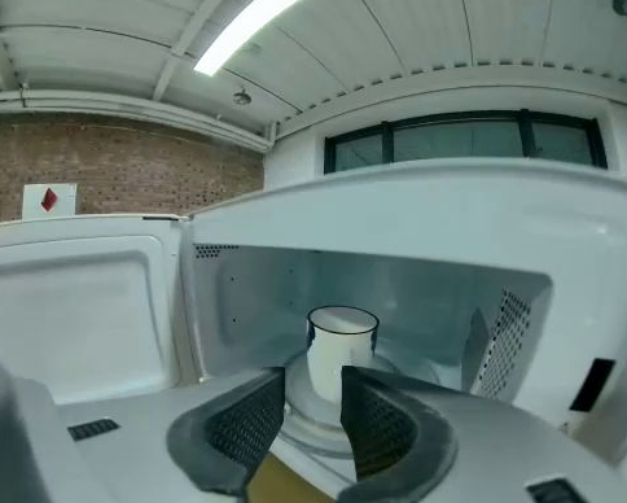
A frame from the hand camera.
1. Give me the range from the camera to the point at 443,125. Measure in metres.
1.799 m
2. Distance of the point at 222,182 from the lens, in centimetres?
268.5 cm
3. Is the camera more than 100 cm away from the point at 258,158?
yes
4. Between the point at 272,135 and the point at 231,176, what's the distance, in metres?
0.865 m
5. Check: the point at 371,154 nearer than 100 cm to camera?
no
